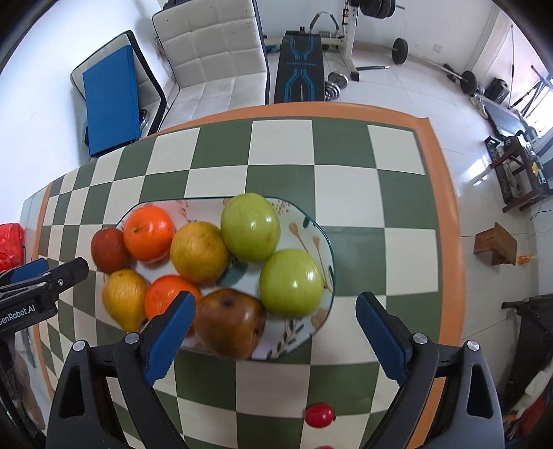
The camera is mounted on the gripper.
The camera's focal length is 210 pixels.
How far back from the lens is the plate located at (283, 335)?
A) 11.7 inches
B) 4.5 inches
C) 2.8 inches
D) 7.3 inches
D
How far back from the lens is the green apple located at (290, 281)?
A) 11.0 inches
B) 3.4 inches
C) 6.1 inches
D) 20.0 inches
C
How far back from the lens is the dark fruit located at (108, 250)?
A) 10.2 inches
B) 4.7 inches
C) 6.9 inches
C
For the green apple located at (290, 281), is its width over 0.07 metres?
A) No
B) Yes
A
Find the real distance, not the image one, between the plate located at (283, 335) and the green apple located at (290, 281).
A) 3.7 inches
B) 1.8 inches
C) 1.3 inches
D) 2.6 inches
D
